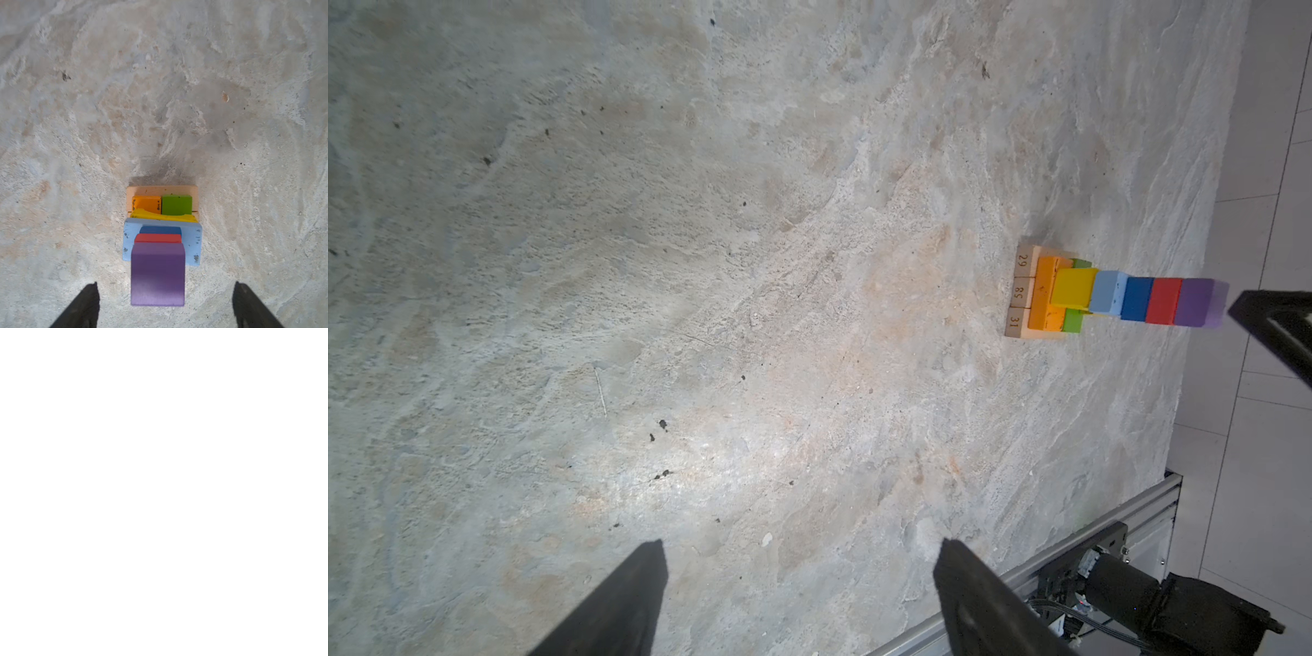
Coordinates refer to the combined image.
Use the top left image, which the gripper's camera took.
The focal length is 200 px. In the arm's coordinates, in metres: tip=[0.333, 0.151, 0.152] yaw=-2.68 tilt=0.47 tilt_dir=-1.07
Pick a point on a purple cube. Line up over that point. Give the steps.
Purple cube: at (158, 272)
Going straight down, the gripper lands at: (163, 278)
Gap right in the image ≈ -0.003 m
Gap up in the image ≈ 0.004 m
Image right, in the arm's axes = (cos(yaw), sin(yaw)) = (cos(-2.68), sin(-2.68)) = (-0.895, -0.445)
Image up, in the arm's axes = (-sin(yaw), cos(yaw)) = (0.445, -0.895)
Move = gap right * image right + gap up * image up = -0.003 * (-0.895, -0.445) + 0.004 * (0.445, -0.895) = (0.004, -0.002) m
Goal = tip + move = (0.333, 0.151) + (0.004, -0.002) = (0.337, 0.149) m
Distance to move = sqrt(0.004^2 + (-0.002)^2) = 0.004 m
Lined up to begin with (within 0.02 m)? 0.004 < 0.02, so yes
